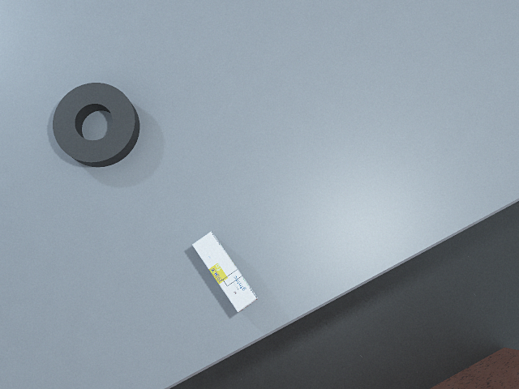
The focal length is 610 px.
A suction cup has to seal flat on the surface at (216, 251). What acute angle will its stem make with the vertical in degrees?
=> Approximately 0 degrees.
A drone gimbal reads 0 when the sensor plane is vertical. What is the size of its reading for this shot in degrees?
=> Approximately 80 degrees.
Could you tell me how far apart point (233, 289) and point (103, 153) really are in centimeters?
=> Approximately 15.7 centimeters.
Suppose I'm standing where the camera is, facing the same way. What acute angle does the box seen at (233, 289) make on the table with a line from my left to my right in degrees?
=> Approximately 55 degrees.
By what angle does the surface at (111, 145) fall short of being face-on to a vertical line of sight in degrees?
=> Approximately 0 degrees.
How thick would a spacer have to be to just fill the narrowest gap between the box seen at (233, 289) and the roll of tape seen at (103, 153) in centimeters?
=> Approximately 10.0 centimeters.
